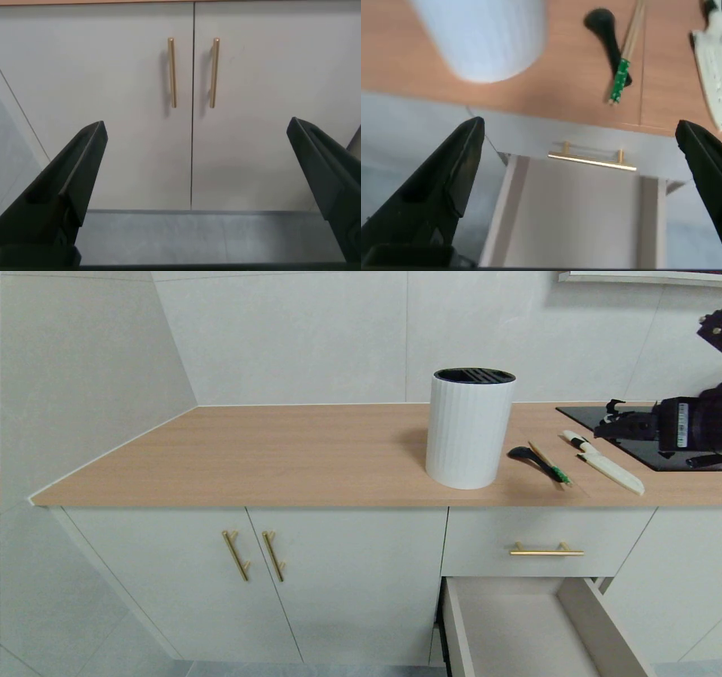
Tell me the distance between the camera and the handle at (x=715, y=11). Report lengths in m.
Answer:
Approximately 0.374 metres.
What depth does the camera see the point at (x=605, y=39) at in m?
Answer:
Roughly 0.352 metres.
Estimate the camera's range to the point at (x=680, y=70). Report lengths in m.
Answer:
The depth is 0.339 metres.
